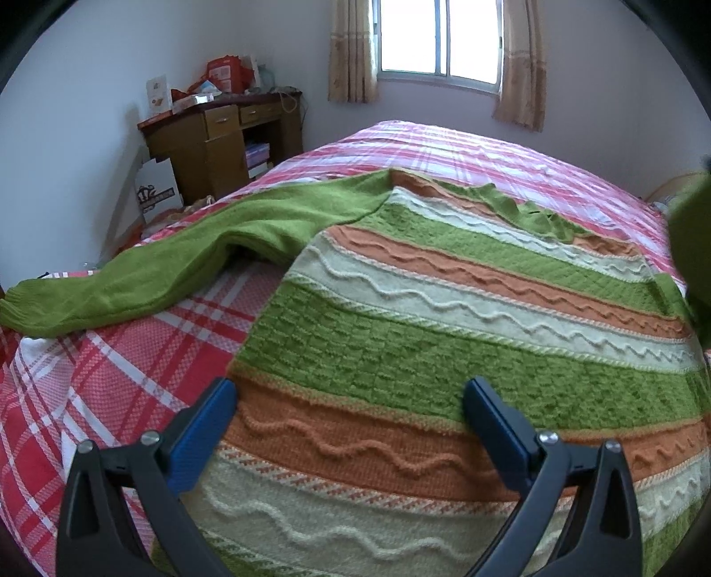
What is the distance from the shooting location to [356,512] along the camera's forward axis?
0.072 metres

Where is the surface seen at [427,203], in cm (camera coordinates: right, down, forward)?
(7.6, -9.4, 23.2)

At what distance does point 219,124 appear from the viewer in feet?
3.513

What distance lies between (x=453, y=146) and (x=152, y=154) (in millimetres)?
1577

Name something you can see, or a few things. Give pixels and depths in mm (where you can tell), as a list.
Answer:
- cluttered wooden desk (221, 142): 1140 mm
- white bag (158, 189): 1172 mm
- striped sweater (444, 320): 130 mm
- pink plaid bedspread (467, 147)
- curtained window (438, 40)

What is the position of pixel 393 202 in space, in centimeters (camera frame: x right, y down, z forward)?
(4.1, -8.7, 21.5)

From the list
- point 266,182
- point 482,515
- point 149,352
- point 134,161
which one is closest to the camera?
point 482,515

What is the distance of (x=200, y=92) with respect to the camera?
3.555 ft

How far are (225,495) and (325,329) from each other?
8.3 centimetres

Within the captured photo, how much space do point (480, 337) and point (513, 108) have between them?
2.078 metres

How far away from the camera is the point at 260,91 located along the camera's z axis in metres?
1.406

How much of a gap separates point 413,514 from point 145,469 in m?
0.085

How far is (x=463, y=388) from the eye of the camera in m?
0.104

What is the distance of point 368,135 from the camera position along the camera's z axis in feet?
2.246

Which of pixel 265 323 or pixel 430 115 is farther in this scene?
pixel 430 115

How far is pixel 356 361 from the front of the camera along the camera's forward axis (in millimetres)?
112

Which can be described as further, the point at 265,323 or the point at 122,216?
the point at 122,216

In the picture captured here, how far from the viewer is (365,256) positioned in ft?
0.530
